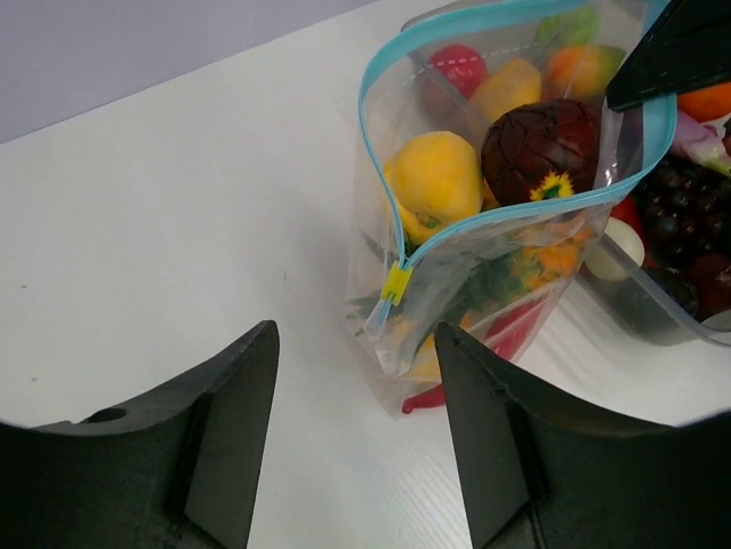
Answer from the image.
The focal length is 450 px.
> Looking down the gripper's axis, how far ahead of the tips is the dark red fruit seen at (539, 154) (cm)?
10.9 centimeters
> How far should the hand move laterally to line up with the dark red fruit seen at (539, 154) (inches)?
right: 3.4 inches
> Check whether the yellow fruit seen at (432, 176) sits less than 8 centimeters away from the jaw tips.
no
